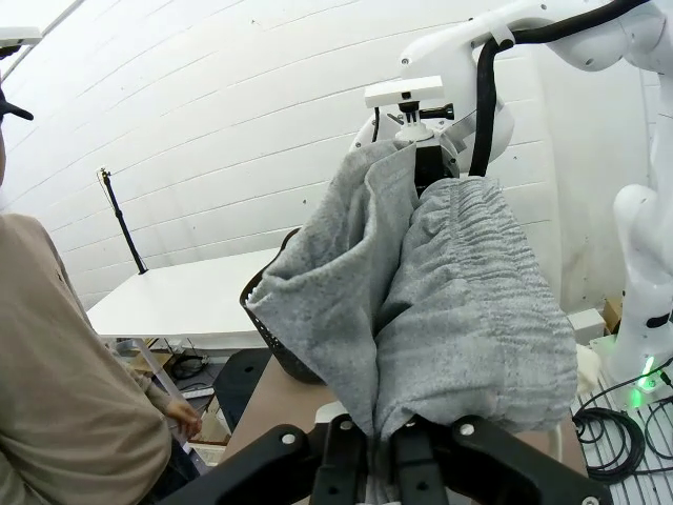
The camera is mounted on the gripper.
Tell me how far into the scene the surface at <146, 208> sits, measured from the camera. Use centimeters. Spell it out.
two hundred seven centimetres
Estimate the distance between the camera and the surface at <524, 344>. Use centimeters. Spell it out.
eleven centimetres
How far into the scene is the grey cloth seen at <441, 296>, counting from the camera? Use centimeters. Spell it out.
thirteen centimetres
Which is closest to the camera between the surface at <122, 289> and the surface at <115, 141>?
the surface at <122, 289>
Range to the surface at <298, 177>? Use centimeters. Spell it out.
one hundred eighty-three centimetres
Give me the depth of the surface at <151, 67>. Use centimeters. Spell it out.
one hundred sixty-nine centimetres
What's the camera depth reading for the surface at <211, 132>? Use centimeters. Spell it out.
one hundred eighty-one centimetres
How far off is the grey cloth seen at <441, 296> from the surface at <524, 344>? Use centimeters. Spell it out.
three centimetres
